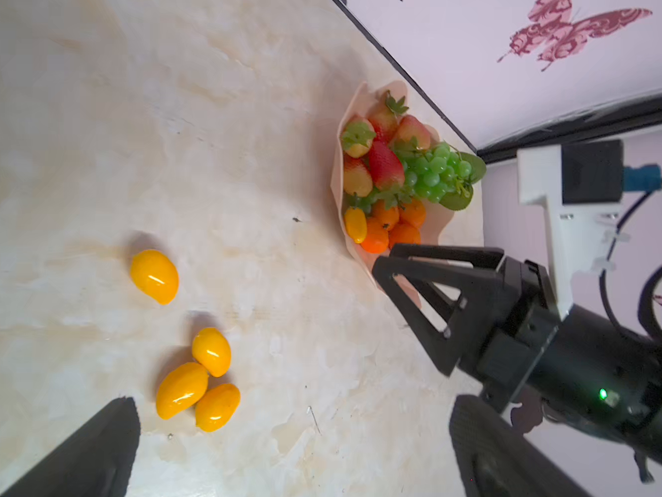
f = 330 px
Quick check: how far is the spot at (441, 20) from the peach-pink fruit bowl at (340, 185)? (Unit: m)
Approx. 0.381 m.
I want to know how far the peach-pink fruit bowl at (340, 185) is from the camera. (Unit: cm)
Approx. 33.3 cm.
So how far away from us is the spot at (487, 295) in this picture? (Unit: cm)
Approx. 20.6 cm.
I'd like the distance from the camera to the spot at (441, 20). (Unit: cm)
Approx. 53.5 cm.
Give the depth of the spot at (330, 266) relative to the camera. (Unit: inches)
Approx. 15.2 in.
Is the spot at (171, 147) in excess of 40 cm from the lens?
Nope.
